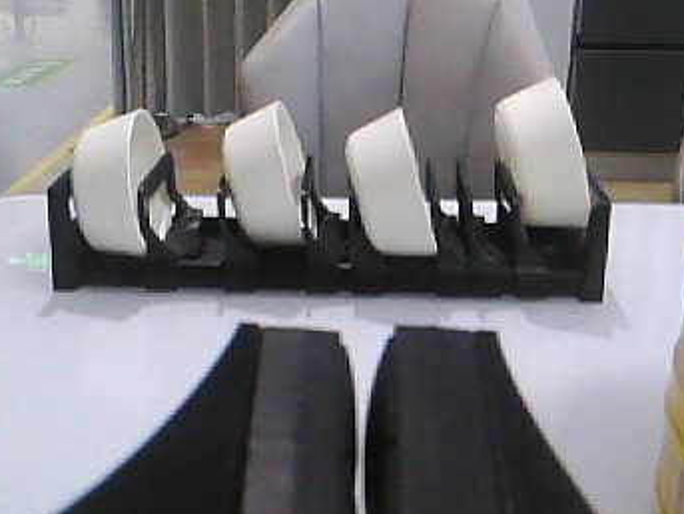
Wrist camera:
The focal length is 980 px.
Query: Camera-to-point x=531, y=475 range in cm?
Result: about 9.0 cm
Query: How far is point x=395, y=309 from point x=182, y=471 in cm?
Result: about 62.1 cm
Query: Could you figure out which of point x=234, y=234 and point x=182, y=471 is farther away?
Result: point x=234, y=234
